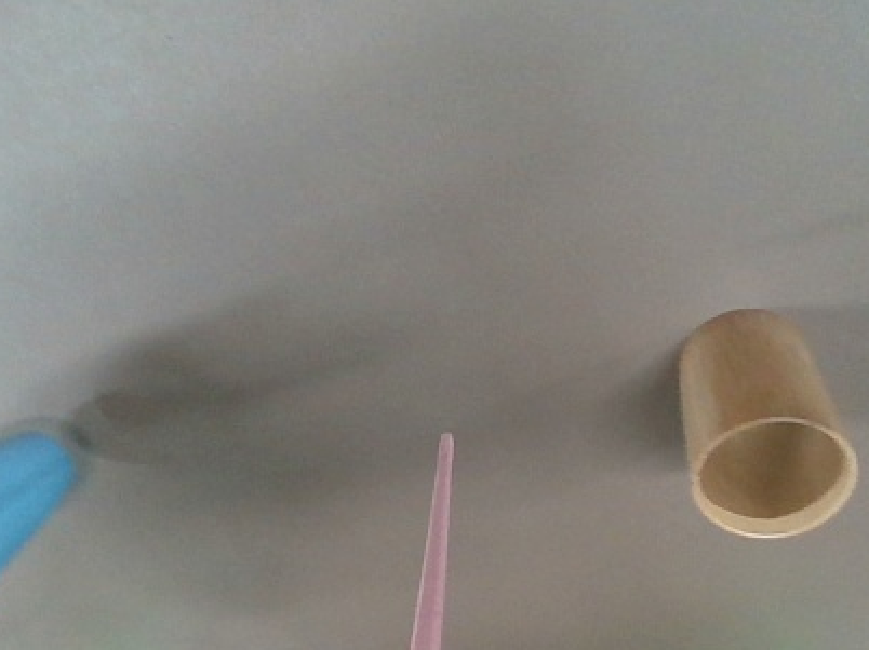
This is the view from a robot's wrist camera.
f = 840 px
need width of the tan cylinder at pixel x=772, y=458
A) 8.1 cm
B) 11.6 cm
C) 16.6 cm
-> A
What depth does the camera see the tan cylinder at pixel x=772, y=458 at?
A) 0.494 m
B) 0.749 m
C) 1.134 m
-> A
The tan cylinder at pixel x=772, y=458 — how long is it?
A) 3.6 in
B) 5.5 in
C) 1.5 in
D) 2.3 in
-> B
